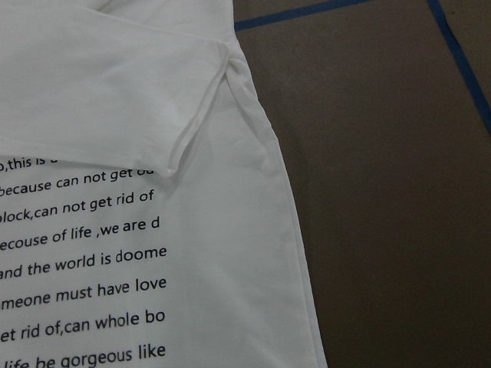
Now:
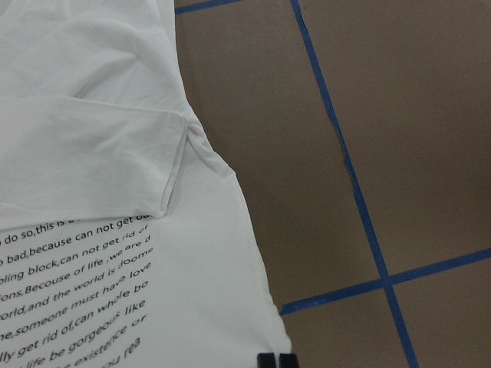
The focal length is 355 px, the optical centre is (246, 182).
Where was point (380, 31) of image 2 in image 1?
out of view
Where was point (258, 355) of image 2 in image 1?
out of view
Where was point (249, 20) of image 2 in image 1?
[366, 26]
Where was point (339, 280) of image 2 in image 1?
out of view
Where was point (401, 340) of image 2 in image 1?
out of view
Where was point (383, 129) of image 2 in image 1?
out of view
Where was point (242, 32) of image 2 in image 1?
[357, 44]
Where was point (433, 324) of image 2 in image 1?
out of view
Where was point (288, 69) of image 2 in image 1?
[434, 98]
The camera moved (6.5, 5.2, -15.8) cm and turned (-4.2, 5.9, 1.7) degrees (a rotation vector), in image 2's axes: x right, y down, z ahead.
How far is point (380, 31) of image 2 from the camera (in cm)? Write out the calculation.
Same point in image 1: out of view, so can't triangulate
Depth by eye ≈ 46.7 cm
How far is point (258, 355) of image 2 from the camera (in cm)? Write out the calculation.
Same point in image 1: out of view, so can't triangulate
Depth by eye ≈ 17.7 cm
